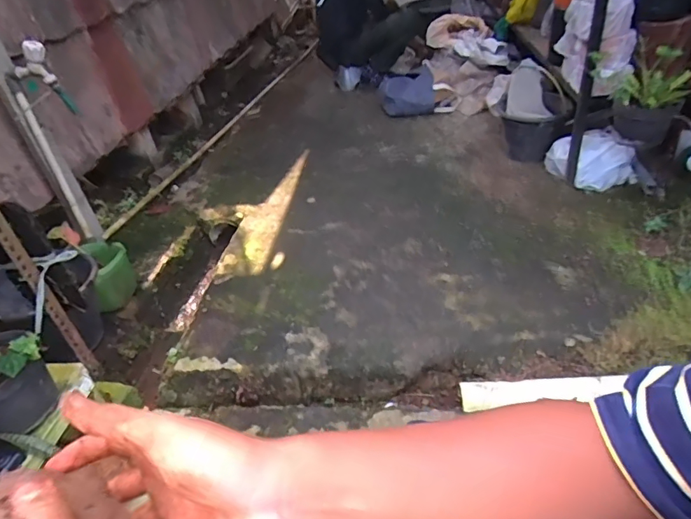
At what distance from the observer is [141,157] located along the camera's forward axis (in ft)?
6.965

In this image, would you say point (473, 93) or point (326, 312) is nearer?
point (326, 312)

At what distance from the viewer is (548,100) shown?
6.015 feet

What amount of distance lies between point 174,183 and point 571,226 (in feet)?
5.206

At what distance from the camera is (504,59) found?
2489mm

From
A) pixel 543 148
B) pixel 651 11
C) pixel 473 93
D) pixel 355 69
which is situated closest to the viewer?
pixel 651 11

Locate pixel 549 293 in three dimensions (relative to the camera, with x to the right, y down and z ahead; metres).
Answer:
(0.538, 0.089, 1.223)

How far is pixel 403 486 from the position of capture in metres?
0.285

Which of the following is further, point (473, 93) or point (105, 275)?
point (473, 93)

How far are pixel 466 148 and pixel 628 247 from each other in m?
0.630

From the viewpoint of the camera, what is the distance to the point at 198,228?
5.925ft

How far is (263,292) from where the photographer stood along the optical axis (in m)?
1.363

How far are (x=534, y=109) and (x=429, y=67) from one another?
84.9 centimetres

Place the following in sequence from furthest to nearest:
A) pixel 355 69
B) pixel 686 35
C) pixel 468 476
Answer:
pixel 355 69, pixel 686 35, pixel 468 476

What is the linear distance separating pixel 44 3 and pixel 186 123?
2.797 ft

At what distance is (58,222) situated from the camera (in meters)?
1.520

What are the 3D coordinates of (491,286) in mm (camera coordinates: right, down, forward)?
(404, 74, 1286)

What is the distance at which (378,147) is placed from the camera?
208.1cm

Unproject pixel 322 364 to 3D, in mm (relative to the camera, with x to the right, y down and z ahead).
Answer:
(-54, 252, 1124)

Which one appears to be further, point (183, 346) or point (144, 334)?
point (144, 334)

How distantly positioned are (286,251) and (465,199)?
2.173 ft

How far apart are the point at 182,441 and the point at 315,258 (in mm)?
1170

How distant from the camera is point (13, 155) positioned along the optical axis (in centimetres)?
139.9
